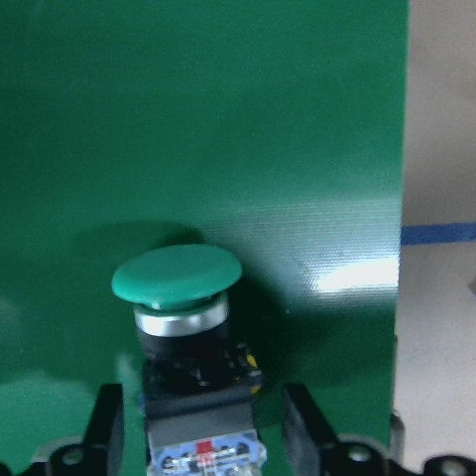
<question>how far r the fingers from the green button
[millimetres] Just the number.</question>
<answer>52</answer>
